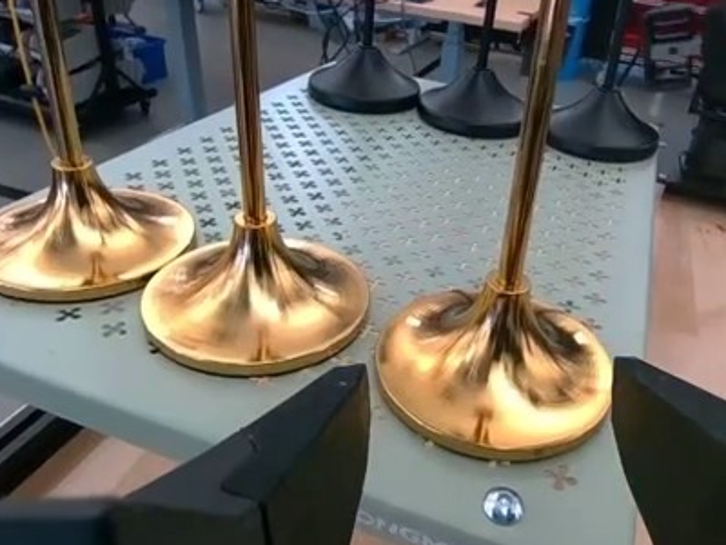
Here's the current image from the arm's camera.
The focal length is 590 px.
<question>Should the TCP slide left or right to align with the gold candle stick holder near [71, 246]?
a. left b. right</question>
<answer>a</answer>
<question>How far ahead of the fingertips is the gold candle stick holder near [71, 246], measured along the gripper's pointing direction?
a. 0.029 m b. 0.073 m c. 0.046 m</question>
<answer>b</answer>
